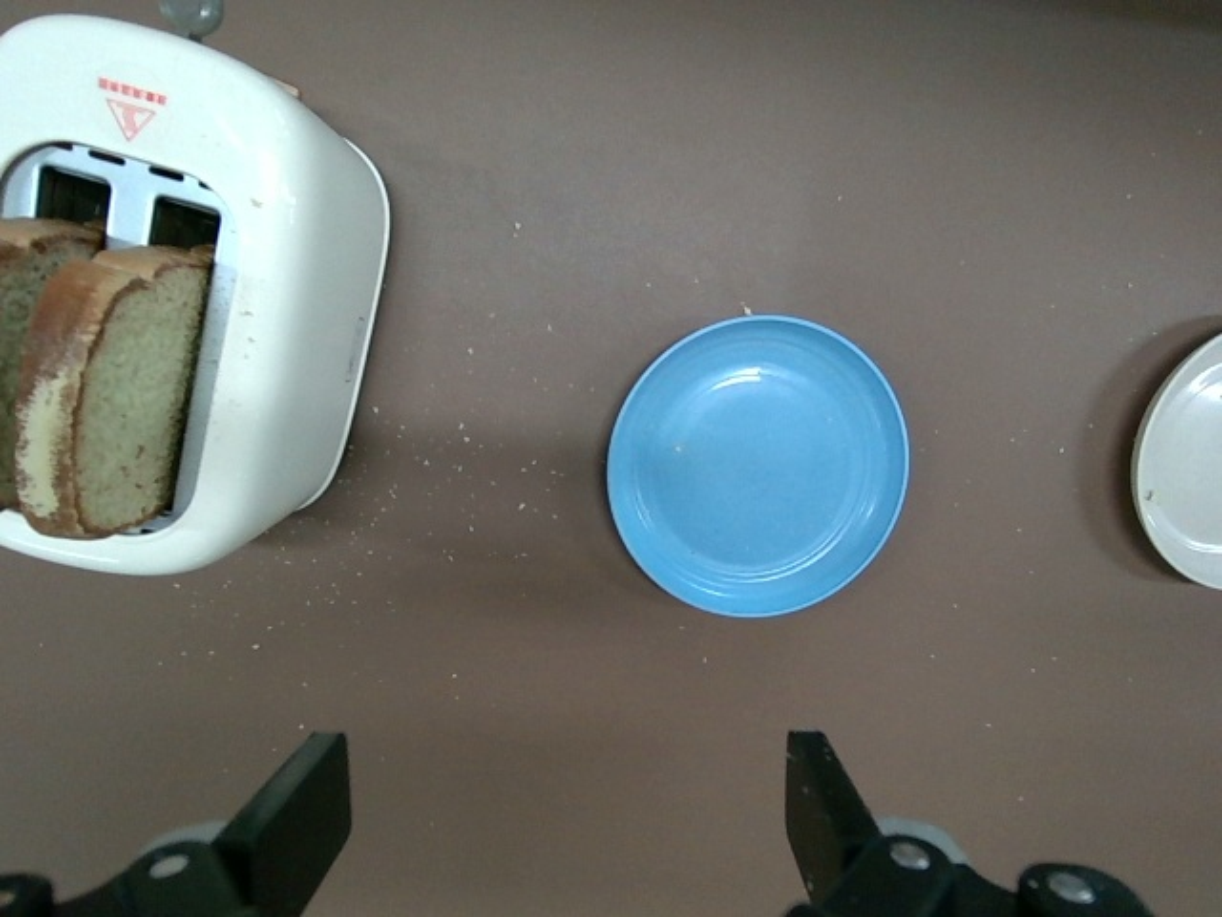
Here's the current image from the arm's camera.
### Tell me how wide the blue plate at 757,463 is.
19.8 cm

